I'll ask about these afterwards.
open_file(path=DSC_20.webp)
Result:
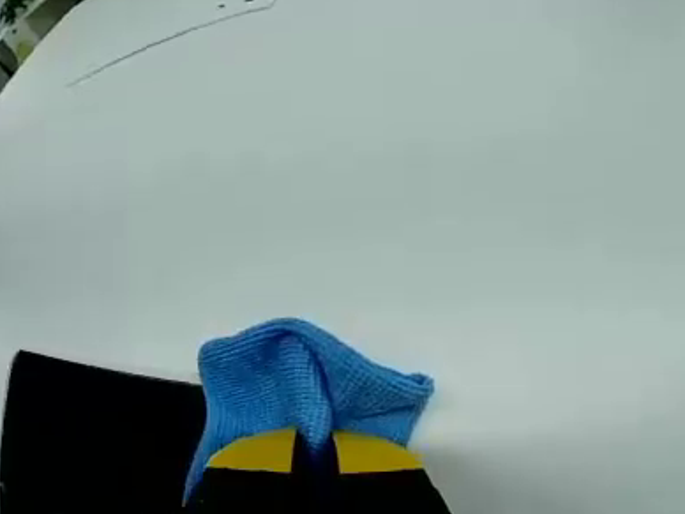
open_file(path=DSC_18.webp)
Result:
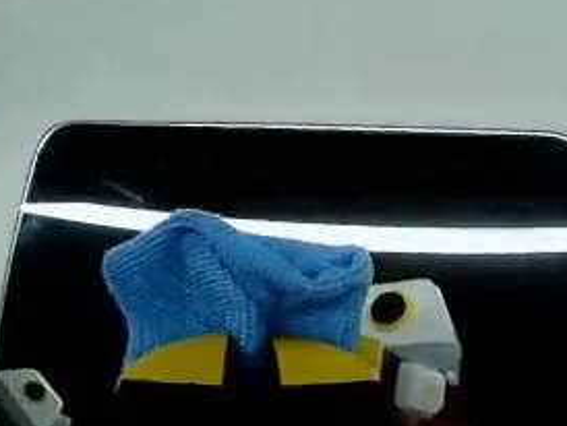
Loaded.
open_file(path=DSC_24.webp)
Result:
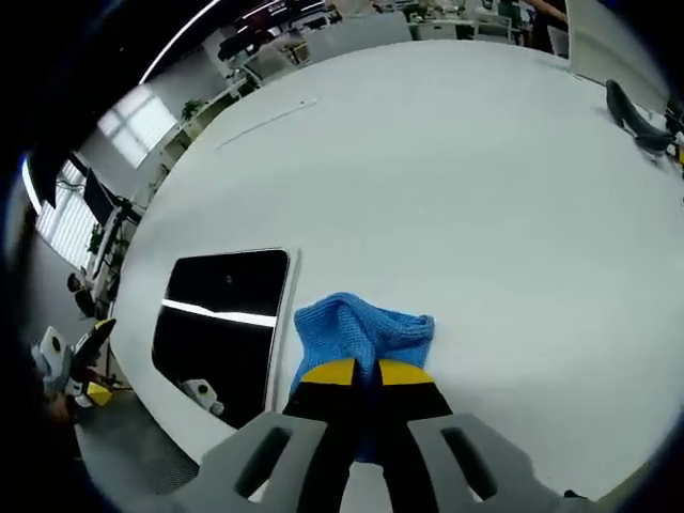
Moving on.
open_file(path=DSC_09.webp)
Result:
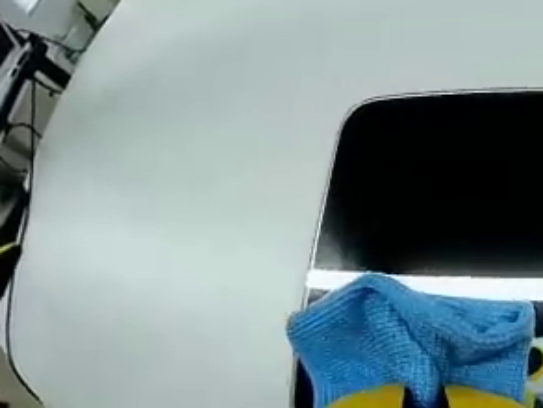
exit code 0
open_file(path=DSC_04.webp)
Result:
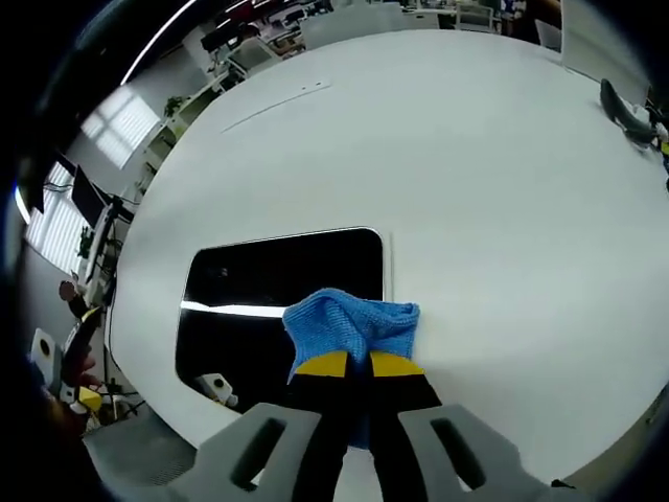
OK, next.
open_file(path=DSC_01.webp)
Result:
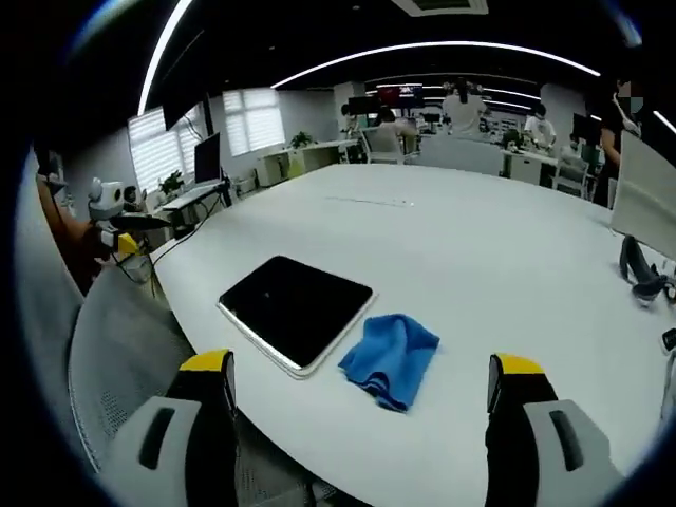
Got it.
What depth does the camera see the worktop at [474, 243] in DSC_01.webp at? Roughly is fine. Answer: The worktop at [474, 243] in DSC_01.webp sits about 16 inches away.
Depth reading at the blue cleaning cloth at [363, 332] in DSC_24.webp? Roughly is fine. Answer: Roughly 4 inches from the viewpoint.
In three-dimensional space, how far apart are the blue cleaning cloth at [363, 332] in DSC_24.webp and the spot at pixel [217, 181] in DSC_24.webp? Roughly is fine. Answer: roughly 15 inches
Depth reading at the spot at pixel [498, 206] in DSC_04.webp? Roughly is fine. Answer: It's 6 inches away.
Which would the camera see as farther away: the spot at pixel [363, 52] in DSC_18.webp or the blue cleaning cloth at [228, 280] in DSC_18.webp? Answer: The spot at pixel [363, 52] in DSC_18.webp.
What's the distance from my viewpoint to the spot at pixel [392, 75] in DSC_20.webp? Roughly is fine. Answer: 8 inches from the camera.
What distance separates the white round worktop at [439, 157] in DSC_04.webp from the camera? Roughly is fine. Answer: Close to 7 inches.
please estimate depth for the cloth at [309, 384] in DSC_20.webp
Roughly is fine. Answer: Its depth is about 4 inches.
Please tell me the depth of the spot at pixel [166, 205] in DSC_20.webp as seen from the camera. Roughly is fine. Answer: Estimated at 8 inches.
